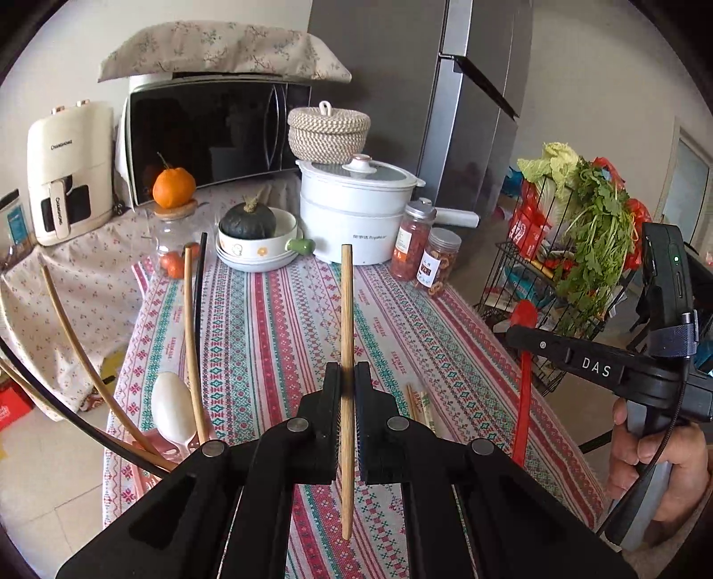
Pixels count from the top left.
For my depth test, please say which of the counter at pixel (276, 321) and the pink perforated plastic utensil holder at pixel (172, 448) is the farther object.
a. the counter b. the pink perforated plastic utensil holder
Answer: a
What's the z-distance of the white lidded pot at pixel (357, 214) from the camera?
a. 38in b. 18in c. 9in
Answer: b
At what distance from the camera does the spot at pixel (275, 413) appear?
a. 11in b. 16in c. 23in
Answer: a
Which of the spot at pixel (488, 188) and the white spoon at pixel (172, 410) is the camera farther from?
a. the white spoon at pixel (172, 410) b. the spot at pixel (488, 188)
Answer: b
How far into the scene is the spot at pixel (364, 308), counting from the camera?
a. 27in b. 41in c. 12in d. 18in
Answer: d
How far back from the lens is the single light wooden chopstick at pixel (346, 339)?
a. 2in b. 5in
Answer: b
Estimate the distance from the camera to the spot at pixel (136, 318).
a. 12in b. 4in c. 22in d. 7in
Answer: c
Tell me how far into the scene the spot at pixel (236, 138) sits, measured from the camera.
a. 11in b. 6in c. 20in d. 3in
Answer: c
